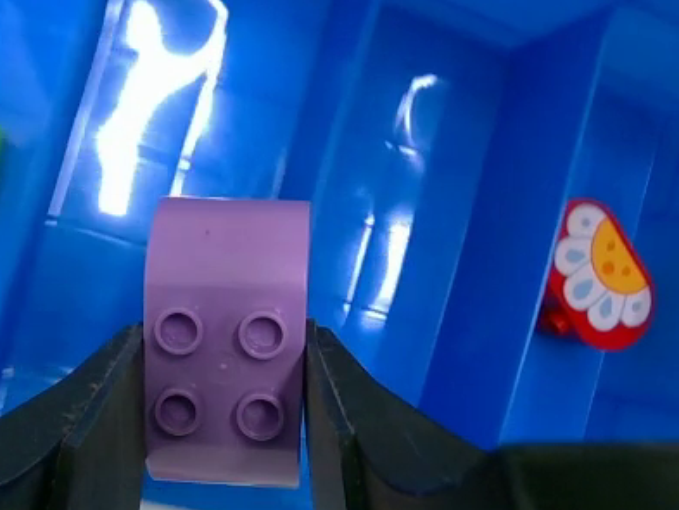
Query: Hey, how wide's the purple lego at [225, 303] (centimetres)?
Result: around 3.1 cm
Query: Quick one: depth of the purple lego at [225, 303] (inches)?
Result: around 5.2 in
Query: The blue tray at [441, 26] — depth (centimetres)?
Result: around 27.1 cm
